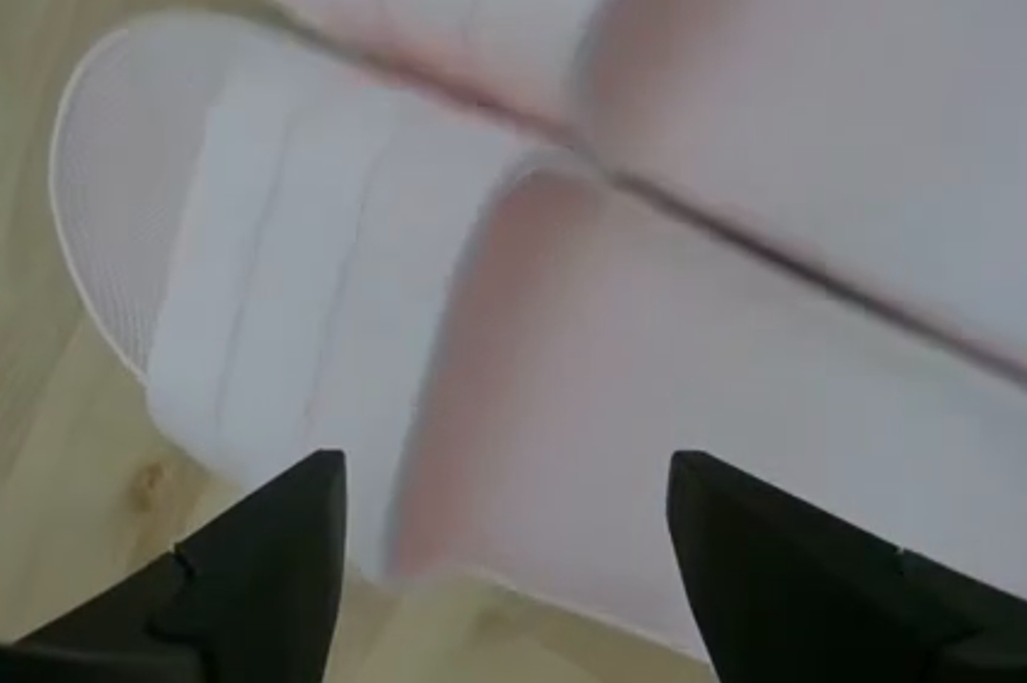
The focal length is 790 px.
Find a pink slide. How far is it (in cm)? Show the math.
Position in the image: (645, 340)
Opposite edges: (506, 583), (689, 227)
Size in pixels = sqrt((689 - 506)^2 + (583 - 227)^2) = 400 px
Actual size ≈ 9.5 cm
Distance = focal length * actual size / size in pixels = 790 * 9.5 / 400 = 18.8 cm
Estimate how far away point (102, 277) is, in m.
0.207
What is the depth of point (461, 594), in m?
0.203
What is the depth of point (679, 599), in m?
0.184
